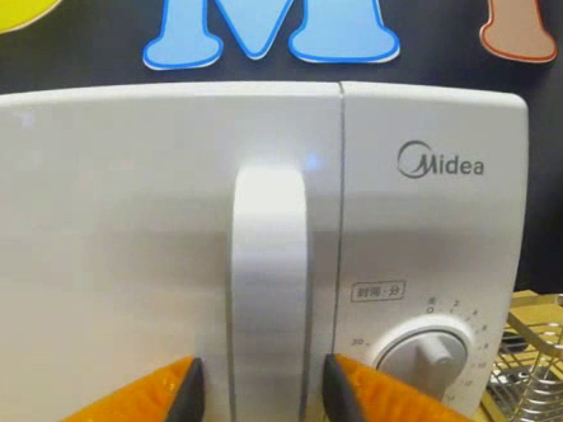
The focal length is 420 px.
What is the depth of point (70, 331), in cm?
13.6
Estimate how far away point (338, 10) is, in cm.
48.2
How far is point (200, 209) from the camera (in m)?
0.129
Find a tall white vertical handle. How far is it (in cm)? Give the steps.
Pixel: (270, 254)
Edges: (229, 336), (305, 336)
Size in the image = 305 - 229 = 76 px
Real size: about 2.0 cm
Depth = focal length * real size / size in the image = 420 * 2.0 / 76 = 11.1 cm
